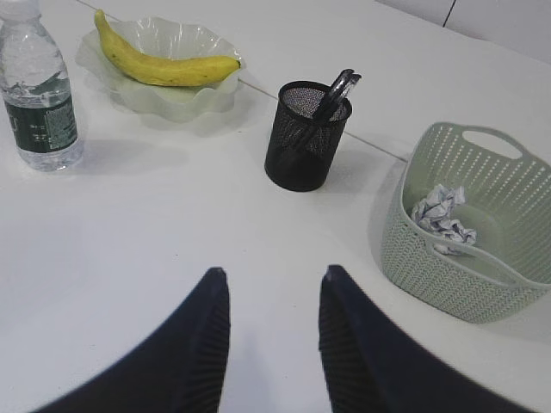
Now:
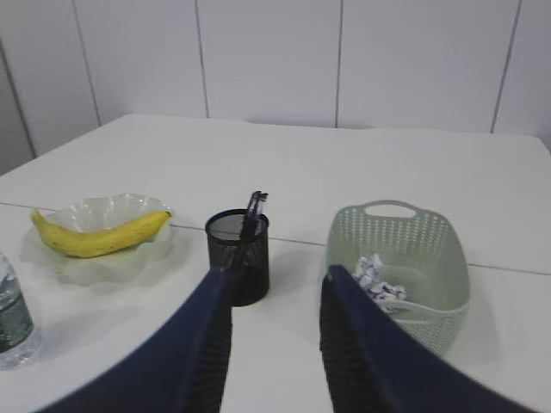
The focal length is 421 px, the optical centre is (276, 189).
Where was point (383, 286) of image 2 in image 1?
[454, 224]
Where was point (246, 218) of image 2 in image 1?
[326, 98]
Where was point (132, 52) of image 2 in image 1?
out of view
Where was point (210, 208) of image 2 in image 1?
[282, 74]
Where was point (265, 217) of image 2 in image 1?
[349, 103]
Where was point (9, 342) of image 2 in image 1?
[50, 145]
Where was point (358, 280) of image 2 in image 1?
[429, 208]
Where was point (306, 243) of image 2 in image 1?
[375, 147]
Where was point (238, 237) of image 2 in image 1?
[310, 116]
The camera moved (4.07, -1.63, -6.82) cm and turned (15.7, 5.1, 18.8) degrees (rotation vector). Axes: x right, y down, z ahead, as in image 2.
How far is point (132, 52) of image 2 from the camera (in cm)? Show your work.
Same point in image 1: out of view, so can't triangulate
Estimated depth ≈ 130.8 cm
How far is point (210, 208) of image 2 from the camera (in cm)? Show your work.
Same point in image 1: (282, 74)
Lens distortion: small
Corrected for the turn = (282, 74) rotated by (-15.7, -5.1, -18.8) degrees = (227, 200)
Disparity in x = 227 - 210 = 17 px
Pixels from centre = 227 - 276 = -49 px
Depth = (focal length · move right - pixels from centre · move ahead) / disparity = (421 · 4.07 - (-49) · (-6.82)) / 17 = (1713.47 - 334.18) / 17 = 1379.29 / 17 = 81.1 cm
